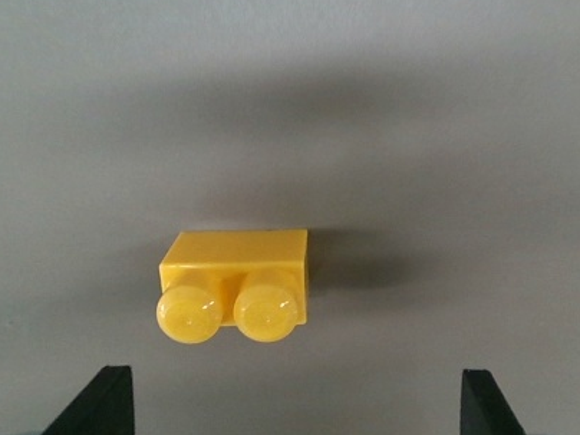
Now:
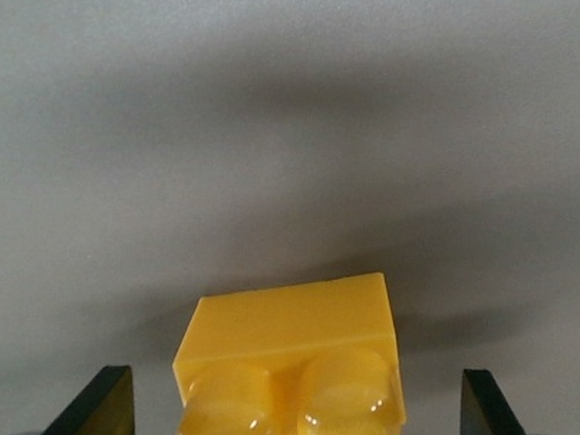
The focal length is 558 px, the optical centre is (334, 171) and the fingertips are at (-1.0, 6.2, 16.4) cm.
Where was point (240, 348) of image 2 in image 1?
[203, 261]
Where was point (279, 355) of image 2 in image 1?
[227, 268]
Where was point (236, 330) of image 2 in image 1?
[202, 252]
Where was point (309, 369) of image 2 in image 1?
[246, 278]
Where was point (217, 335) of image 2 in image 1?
[189, 252]
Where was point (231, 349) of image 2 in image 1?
[198, 262]
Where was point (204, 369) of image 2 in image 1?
[178, 271]
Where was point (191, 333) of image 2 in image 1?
[172, 250]
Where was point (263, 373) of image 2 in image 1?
[217, 278]
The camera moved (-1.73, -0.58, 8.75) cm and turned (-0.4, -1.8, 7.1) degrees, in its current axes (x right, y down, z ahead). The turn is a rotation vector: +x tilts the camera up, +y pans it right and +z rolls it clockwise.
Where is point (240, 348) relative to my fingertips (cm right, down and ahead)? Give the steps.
Match in image 1: (203, 261)
Lens distortion: small
Without the rotation = (203, 261) rotated by (0.4, 1.8, -7.1) degrees = (233, 271)
Disparity in y = 271 - 348 = -77 px
Pixels from centre = 271 - 171 = 100 px
Depth = (focal length * move down - pixels from centre * move ahead) / disparity = (558 * (-0.58) - 100 * 8.75) / (-77) = (-323.64 - 875) / (-77) = -1198.64 / (-77) = 15.6 cm
Right of the camera = (x - centre x) * depth / focal length = (240 - 334) * 15.6 / 558 = -2.6 cm
Down from the camera = (y - centre y) * depth / focal length = (348 - 171) * 15.6 / 558 = 4.9 cm
Offset = (right, down, depth) - fingertips = (-2.6, 4.9, 15.6) - (-1.0, 6.2, 16.4) = (-1.6, -1.3, -0.8) cm
Would closing now pinch that exact spot? maybe
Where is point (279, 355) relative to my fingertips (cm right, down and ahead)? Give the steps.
Match in image 1: (227, 268)
Lens distortion: small
Without the rotation = (227, 268) rotated by (0.4, 1.8, -7.1) degrees = (258, 275)
Disparity in y = 275 - 355 = -80 px
Pixels from centre = 275 - 171 = 104 px
Depth = (focal length * move down - pixels from centre * move ahead) / disparity = (558 * (-0.58) - 104 * 8.75) / (-80) = (-323.64 - 910) / (-80) = -1233.64 / (-80) = 15.4 cm
Right of the camera = (x - centre x) * depth / focal length = (279 - 334) * 15.4 / 558 = -1.5 cm
Down from the camera = (y - centre y) * depth / focal length = (355 - 171) * 15.4 / 558 = 5.1 cm
Offset = (right, down, depth) - fingertips = (-1.5, 5.1, 15.4) - (-1.0, 6.2, 16.4) = (-0.5, -1.1, -1.0) cm
Would closing now pinch that exact spot? maybe
